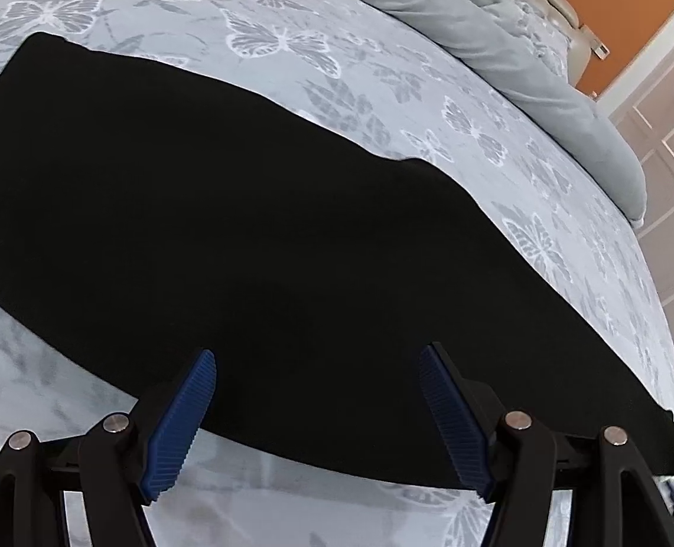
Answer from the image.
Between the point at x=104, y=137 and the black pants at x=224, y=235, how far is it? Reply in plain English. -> The black pants at x=224, y=235 and the point at x=104, y=137 sit about 95mm from each other.
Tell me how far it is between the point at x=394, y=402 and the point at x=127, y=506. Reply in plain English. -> The actual distance between the point at x=394, y=402 and the point at x=127, y=506 is close to 153mm.
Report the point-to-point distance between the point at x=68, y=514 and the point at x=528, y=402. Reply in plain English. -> A string stretched from the point at x=68, y=514 to the point at x=528, y=402 would measure 288mm.
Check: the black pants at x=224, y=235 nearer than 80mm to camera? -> No.
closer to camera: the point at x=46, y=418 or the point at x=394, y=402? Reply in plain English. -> Weighing the point at x=46, y=418 against the point at x=394, y=402 for camera distance, the nearer is the point at x=46, y=418.
